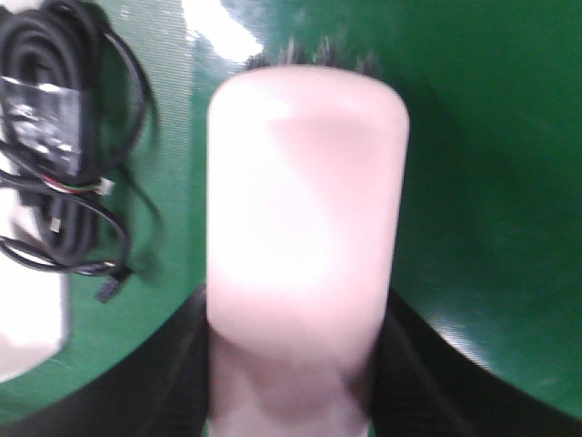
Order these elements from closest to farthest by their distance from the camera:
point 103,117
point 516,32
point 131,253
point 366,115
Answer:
point 366,115 < point 516,32 < point 103,117 < point 131,253

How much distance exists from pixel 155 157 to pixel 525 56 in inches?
5.88

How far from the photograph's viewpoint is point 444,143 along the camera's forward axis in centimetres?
17.6

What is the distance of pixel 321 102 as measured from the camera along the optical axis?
9.1 cm

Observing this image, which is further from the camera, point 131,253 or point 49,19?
point 131,253

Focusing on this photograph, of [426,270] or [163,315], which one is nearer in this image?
[426,270]

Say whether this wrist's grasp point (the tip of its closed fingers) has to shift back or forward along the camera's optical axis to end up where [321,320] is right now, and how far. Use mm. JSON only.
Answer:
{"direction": "back", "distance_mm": 22}

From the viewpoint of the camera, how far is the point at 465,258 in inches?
7.56

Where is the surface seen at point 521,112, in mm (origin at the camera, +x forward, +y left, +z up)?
(168, -85, 34)

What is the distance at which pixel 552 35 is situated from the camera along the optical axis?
0.16 m

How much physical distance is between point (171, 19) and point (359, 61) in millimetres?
74

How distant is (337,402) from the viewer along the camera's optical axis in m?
0.10

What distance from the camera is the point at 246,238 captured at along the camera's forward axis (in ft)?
0.32

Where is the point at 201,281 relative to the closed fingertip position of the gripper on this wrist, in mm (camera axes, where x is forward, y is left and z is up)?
(89, 42, -6)

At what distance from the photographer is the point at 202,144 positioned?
19.0 cm

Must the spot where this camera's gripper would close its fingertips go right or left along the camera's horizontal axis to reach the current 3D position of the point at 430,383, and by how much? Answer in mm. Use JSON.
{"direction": "right", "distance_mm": 23}

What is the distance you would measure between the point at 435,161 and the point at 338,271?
9.9cm

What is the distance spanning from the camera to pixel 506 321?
0.20m

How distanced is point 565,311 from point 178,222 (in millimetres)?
172

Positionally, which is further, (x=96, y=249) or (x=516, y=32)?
(x=96, y=249)

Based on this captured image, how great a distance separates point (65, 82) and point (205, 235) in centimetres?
8.3

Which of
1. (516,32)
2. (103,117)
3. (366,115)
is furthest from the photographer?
(103,117)

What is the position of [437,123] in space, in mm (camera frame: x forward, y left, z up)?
(174, -56, 31)

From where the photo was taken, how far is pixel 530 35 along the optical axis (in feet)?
0.52

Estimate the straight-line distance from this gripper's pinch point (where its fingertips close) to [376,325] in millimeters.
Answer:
25

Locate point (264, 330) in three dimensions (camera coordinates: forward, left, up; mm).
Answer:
(93, 6, -26)

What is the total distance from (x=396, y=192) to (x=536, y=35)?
100 millimetres
